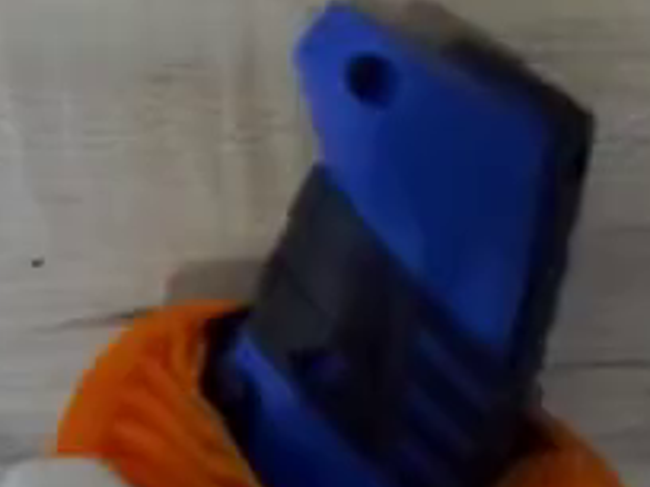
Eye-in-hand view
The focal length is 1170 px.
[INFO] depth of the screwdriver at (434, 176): 17 cm
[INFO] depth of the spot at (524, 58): 19 cm
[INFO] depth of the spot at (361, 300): 17 cm
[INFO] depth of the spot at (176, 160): 19 cm
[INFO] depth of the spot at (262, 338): 18 cm
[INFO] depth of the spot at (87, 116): 19 cm
